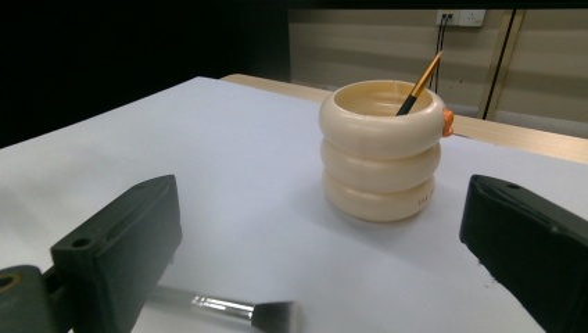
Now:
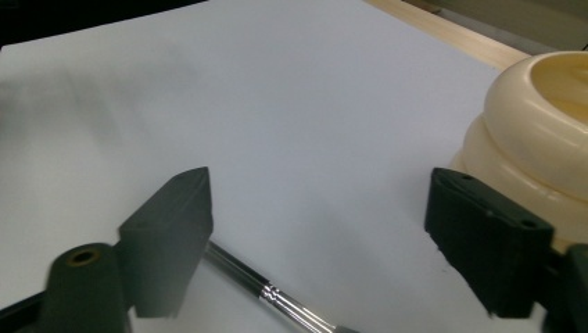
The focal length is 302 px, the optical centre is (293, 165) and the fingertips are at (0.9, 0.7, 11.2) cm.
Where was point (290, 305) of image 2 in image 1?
[218, 304]
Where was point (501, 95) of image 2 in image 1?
[325, 117]
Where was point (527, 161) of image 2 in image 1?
[346, 147]
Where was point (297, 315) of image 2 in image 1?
[223, 307]
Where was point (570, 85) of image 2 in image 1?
[369, 103]
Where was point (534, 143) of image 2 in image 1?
[345, 135]
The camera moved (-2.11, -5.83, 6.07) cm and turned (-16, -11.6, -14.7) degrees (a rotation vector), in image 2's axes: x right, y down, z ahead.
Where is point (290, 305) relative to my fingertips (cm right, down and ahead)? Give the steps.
Match in image 1: (218, 304)
Lens distortion: small
Corrected for the turn = (218, 304) rotated by (16, 11.6, 14.7) degrees = (265, 196)
Parallax in y = 196 - 305 = -109 px
Pixels from centre = 196 - 165 = 31 px
Depth = (focal length * move down - pixels from centre * move ahead) / parallax = (302 * (-5.83) - 31 * 6.07) / (-109) = (-1760.66 - 188.17) / (-109) = -1948.83 / (-109) = 17.9 cm
Right of the camera = (x - centre x) * depth / focal length = (290 - 293) * 17.9 / 302 = -0.2 cm
Down from the camera = (y - centre y) * depth / focal length = (305 - 165) * 17.9 / 302 = 8.3 cm
Offset = (right, down, depth) - fingertips = (-0.2, 8.3, 17.9) - (0.9, 0.7, 11.2) = (-1.1, 7.6, 6.7) cm
If I closed now, would that point be between the fingertips? no
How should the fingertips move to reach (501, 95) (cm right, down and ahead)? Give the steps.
Match in image 1: (325, 117)
Lens distortion: small
Corrected for the turn = (325, 117) rotated by (16, 11.6, 14.7) degrees = (419, 40)
Parallax in x = 419 - 501 = -82 px
Pixels from centre = 419 - 293 = 126 px
Depth = (focal length * move right - pixels from centre * move ahead) / parallax = (302 * (-2.11) - 126 * 6.07) / (-82) = (-637.22 - 764.82) / (-82) = -1402.04 / (-82) = 17.1 cm
Right of the camera = (x - centre x) * depth / focal length = (501 - 293) * 17.1 / 302 = 11.8 cm
Down from the camera = (y - centre y) * depth / focal length = (95 - 165) * 17.1 / 302 = -4.0 cm
Offset = (right, down, depth) - fingertips = (11.8, -4.0, 17.1) - (0.9, 0.7, 11.2) = (10.9, -4.7, 5.9) cm
If I closed now, would that point be between the fingertips? no
